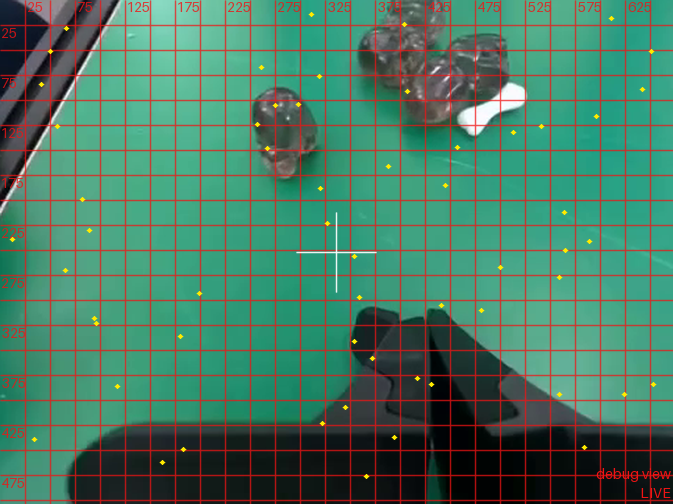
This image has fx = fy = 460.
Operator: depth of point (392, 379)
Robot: The camera sees point (392, 379) at a depth of 7.0 centimeters.
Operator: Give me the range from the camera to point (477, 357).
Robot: The distance between the lens and point (477, 357) is 7.9 centimeters.
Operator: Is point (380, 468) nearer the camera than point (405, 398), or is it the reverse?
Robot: Depth-wise, of point (380, 468) and point (405, 398), the nearer is point (380, 468).
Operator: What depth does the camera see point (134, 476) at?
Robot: The estimated depth of point (134, 476) from the camera is 3.6 centimeters.
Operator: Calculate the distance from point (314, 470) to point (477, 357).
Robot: The straight-line distance between point (314, 470) and point (477, 357) is 5.1 centimeters.
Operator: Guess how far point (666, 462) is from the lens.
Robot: Along the camera's viewing axis, point (666, 462) is 3.2 centimeters out.
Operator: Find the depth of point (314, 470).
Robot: Along the camera's viewing axis, point (314, 470) is 3.5 centimeters out.
